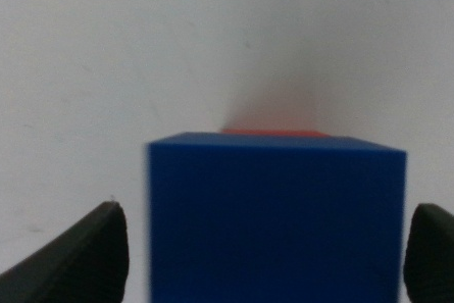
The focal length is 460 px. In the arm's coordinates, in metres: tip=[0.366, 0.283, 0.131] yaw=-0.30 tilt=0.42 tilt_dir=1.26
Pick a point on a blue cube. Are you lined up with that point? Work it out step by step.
Blue cube: pixel (276, 216)
Where the gripper would land: (260, 246)
Offset right in the image ≈ 0.004 m
Offset up in the image ≈ 0.008 m
Image right, in the arm's axes = (cos(yaw), sin(yaw)) = (cos(-0.30), sin(-0.30)) = (0.955, -0.296)
Image up, in the arm's axes = (-sin(yaw), cos(yaw)) = (0.296, 0.955)
Move = offset right · image right + offset up · image up = 0.004 · (0.955, -0.296) + 0.008 · (0.296, 0.955) = (0.006, 0.006) m
Goal = tip + move = (0.366, 0.283) + (0.006, 0.006) = (0.372, 0.289) m
Distance to move = √(0.006² + 0.006²) = 0.008 m
Lined up (within 0.02 m)? 0.008 < 0.02, so yes
